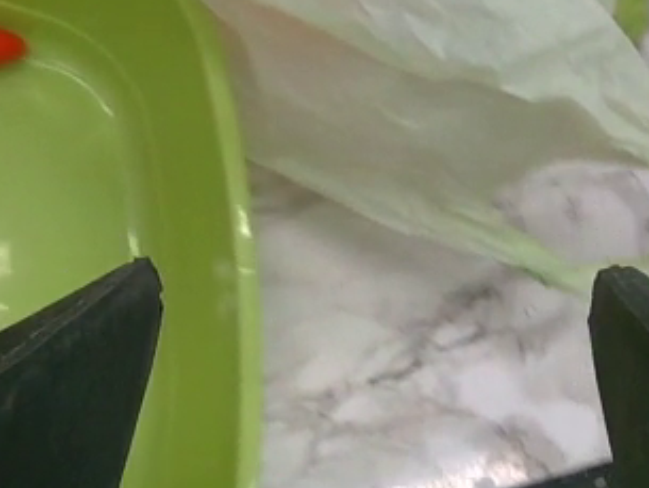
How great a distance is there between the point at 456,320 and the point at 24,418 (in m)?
0.349

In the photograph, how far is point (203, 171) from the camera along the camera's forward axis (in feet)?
1.101

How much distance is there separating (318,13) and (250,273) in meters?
0.103

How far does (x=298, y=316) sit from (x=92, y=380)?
0.929 ft

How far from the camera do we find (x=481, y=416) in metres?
0.432

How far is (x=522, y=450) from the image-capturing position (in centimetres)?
43.6

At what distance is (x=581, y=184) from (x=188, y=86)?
252 millimetres

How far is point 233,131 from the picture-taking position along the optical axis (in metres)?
0.322

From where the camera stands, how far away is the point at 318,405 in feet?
1.320

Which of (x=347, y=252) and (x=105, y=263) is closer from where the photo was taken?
(x=105, y=263)

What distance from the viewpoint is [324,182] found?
349 mm

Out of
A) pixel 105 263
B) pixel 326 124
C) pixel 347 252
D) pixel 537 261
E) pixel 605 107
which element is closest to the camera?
pixel 605 107

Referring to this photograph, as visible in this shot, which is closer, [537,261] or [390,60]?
[390,60]

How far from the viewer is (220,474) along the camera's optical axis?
31.4 centimetres

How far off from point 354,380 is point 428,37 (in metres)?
0.207

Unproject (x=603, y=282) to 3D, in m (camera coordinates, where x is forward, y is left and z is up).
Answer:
(0.136, -0.047, -0.006)

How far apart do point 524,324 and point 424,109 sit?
0.209 metres

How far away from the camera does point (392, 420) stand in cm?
41.4

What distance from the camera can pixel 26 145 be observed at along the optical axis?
37.1 cm

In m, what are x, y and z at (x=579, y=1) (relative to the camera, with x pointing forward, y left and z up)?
(0.239, -0.077, 0.073)

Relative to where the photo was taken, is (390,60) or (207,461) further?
(207,461)

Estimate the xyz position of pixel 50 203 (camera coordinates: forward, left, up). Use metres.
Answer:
(0.370, 0.117, 0.018)

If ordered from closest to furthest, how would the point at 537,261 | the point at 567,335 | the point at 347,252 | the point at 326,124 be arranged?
the point at 326,124 → the point at 537,261 → the point at 347,252 → the point at 567,335
